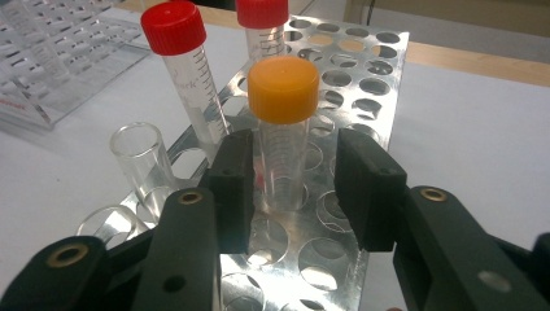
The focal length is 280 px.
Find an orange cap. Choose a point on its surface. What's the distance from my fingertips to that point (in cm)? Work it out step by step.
Where the fingertips would meet: at (297, 171), depth ≈ 11.2 cm
Orange cap: at (283, 75), depth ≈ 6.9 cm
Forward = object depth - fingertip depth = 6.9 - 11.2 = -4.3 cm
Right of the fingertips ≈ -0.7 cm
Down from the fingertips ≈ -2.6 cm
Straight-line distance = sqrt(forward^2 + right^2 + down^2) = sqrt((-4.3)^2 + (-0.7)^2 + (-2.6)^2) = 5.1 cm
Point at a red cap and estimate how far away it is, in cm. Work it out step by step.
Position in the image: (173, 25)
Edges: (146, 36), (202, 18)
Apparent size = sqrt((202 - 146)^2 + (36 - 18)^2) = 59 px
Real size ≈ 2.0 cm
Depth = focal length * real size / apparent size = 280 * 2.0 / 59 = 9.5 cm
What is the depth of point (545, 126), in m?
0.259
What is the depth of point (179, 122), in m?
0.262
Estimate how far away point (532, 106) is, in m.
0.278
